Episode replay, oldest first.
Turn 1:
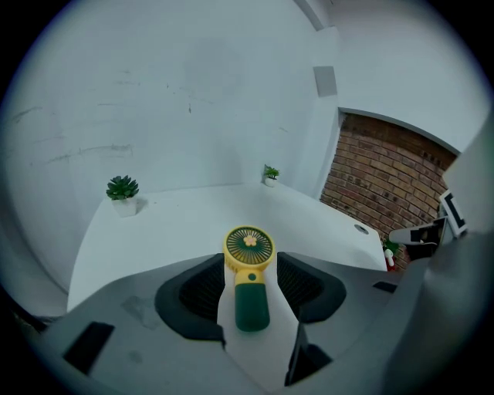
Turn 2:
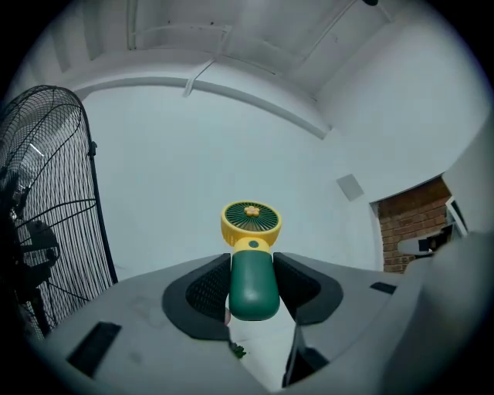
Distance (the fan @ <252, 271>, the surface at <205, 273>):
0.036 m
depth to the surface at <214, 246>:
0.368 m
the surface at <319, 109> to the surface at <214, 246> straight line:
1.836 m
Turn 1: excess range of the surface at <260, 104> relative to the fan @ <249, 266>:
0.274 m
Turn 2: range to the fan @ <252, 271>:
0.080 m
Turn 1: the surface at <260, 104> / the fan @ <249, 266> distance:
0.546 m
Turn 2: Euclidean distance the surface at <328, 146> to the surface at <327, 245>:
0.859 m
